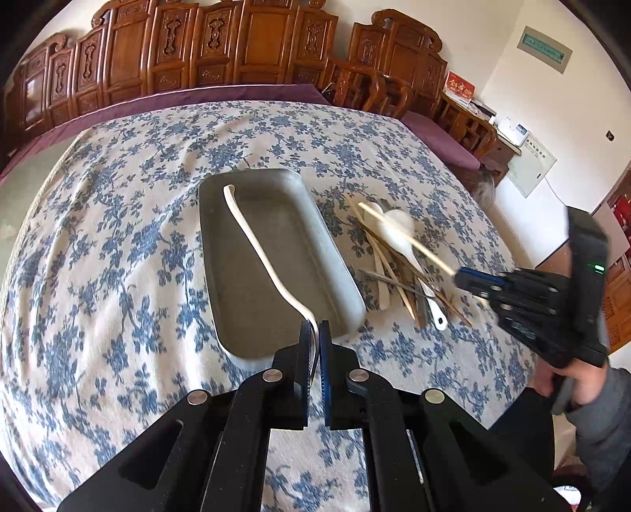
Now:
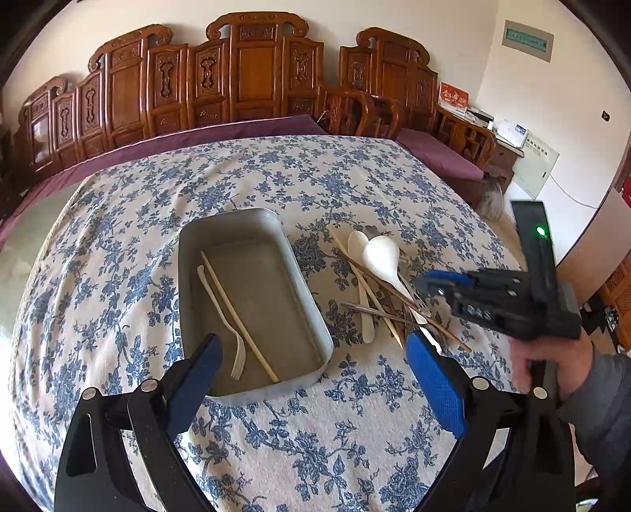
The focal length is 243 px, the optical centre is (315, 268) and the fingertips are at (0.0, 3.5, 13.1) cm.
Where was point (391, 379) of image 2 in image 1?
[404, 345]
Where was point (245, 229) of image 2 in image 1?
[264, 188]
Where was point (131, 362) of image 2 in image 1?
[138, 327]
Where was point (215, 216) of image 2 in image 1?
[230, 173]
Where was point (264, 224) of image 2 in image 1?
[286, 185]
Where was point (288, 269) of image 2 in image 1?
[310, 231]
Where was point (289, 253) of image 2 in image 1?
[315, 215]
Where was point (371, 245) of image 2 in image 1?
[387, 218]
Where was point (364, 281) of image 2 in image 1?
[380, 251]
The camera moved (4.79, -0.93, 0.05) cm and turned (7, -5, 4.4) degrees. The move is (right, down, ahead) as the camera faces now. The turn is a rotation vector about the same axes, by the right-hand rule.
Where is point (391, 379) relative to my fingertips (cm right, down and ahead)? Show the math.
In image 1: (404, 345)
Lens distortion: large, but it has little effect on this depth
With the camera's turn undone = (404, 345) rotated by (-7, 5, -4.4) degrees = (441, 374)
Shift in x = 441 - 391 = 50 px
Pixels from centre = 441 - 315 = 126 px
Depth = (focal length * move right - pixels from centre * move ahead) / shift = (243 * 4.79 - 126 * 0.05) / 50 = (1163.97 - 6.3) / 50 = 1157.67 / 50 = 23.2 cm
Right of the camera ≈ 8.3 cm
Down from the camera ≈ 11.9 cm
From the fingertips = (right, down, depth) - fingertips = (8.3, 11.9, 23.2) - (0.0, 3.5, 13.1) = (8.3, 8.4, 10.1) cm
Between the fingers? no
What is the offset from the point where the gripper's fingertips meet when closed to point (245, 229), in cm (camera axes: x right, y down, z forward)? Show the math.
In image 1: (264, 188)
Lens distortion: small
With the camera's turn undone = (264, 188) rotated by (-7, 5, -4.4) degrees = (282, 224)
Shift in x = 282 - 245 = 37 px
Pixels from centre = 282 - 315 = -33 px
Depth = (focal length * move right - pixels from centre * move ahead) / shift = (243 * 4.79 - (-33) * 0.05) / 37 = (1163.97 - (-1.65)) / 37 = 1165.62 / 37 = 31.5 cm
Right of the camera ≈ -9.4 cm
Down from the camera ≈ -5.3 cm
From the fingertips = (right, down, depth) - fingertips = (-9.4, -5.3, 31.5) - (0.0, 3.5, 13.1) = (-9.4, -8.8, 18.4) cm
Between the fingers? no
